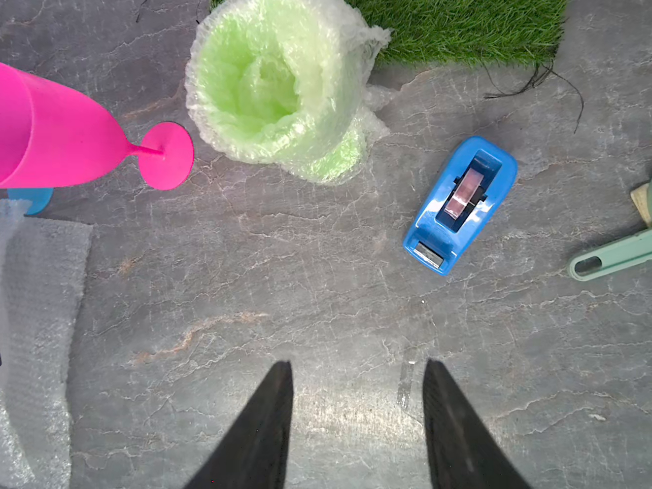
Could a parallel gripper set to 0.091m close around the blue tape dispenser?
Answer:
Yes
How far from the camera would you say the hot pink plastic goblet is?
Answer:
0.244m
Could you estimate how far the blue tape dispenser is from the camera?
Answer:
0.274m
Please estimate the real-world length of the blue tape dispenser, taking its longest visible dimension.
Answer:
0.111m
